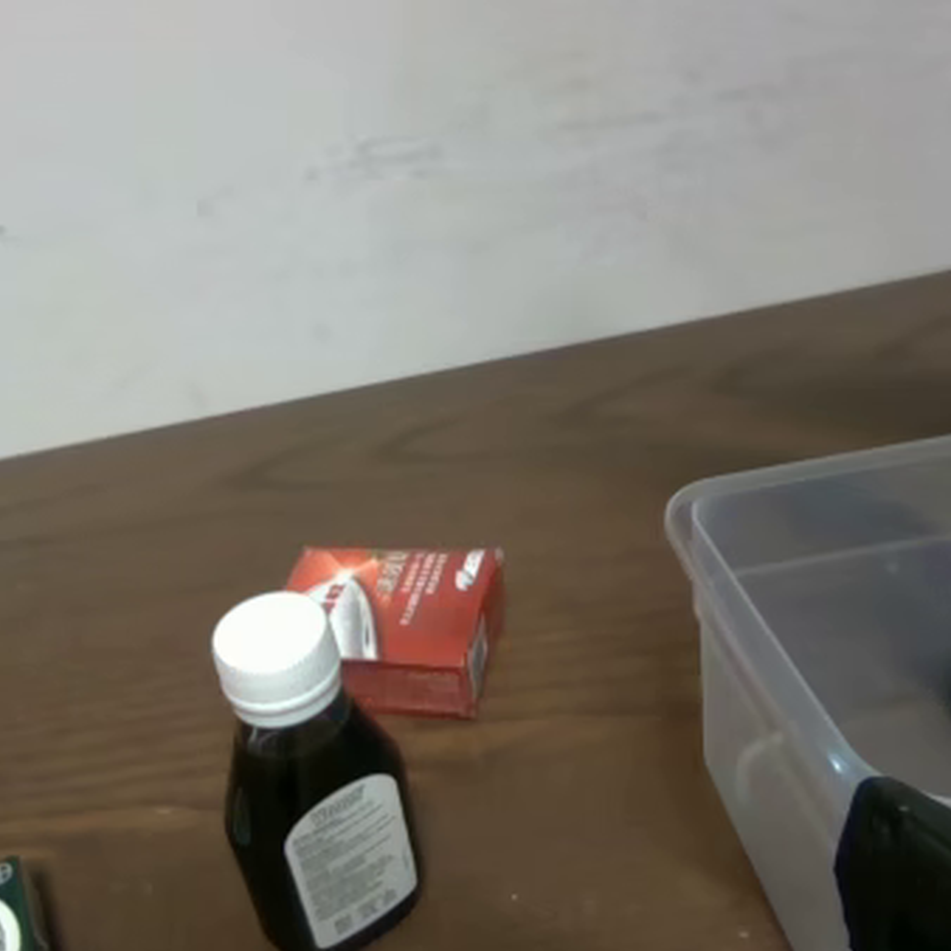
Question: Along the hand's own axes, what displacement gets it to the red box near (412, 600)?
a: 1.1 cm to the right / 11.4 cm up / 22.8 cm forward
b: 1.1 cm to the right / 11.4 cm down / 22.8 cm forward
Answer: b

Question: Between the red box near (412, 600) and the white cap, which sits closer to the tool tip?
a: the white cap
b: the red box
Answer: a

